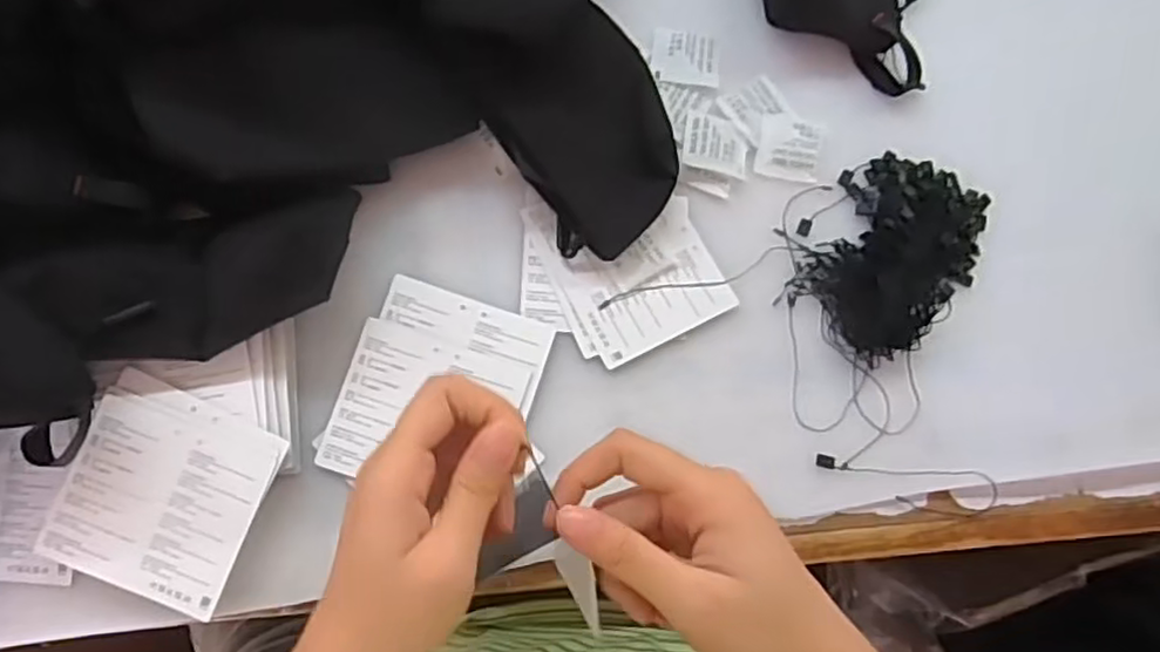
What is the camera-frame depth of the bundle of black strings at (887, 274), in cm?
46.6
